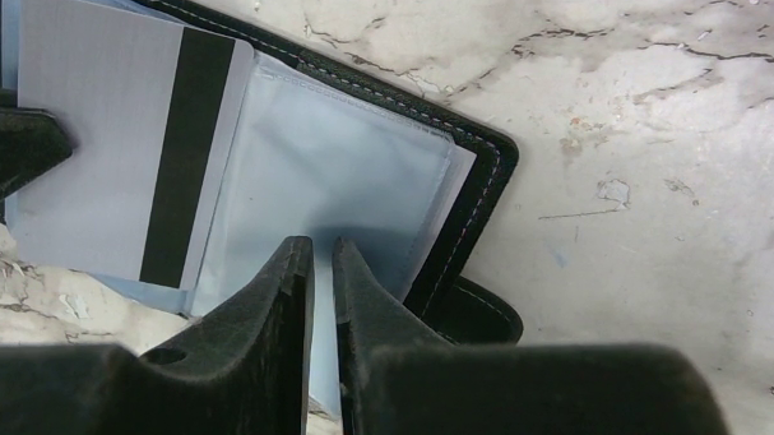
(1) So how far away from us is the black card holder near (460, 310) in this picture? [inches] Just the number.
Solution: 5.7
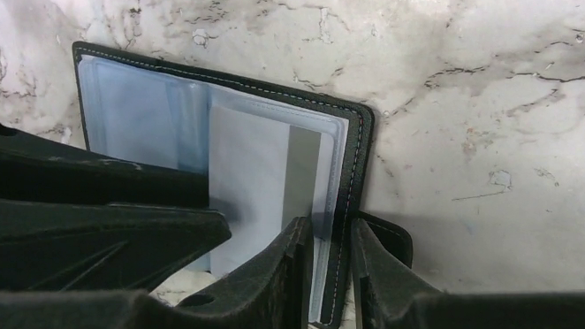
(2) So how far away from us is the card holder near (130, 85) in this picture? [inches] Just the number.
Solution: 6.9
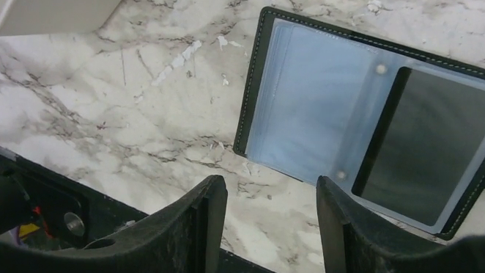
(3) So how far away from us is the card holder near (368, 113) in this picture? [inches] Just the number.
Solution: 7.3
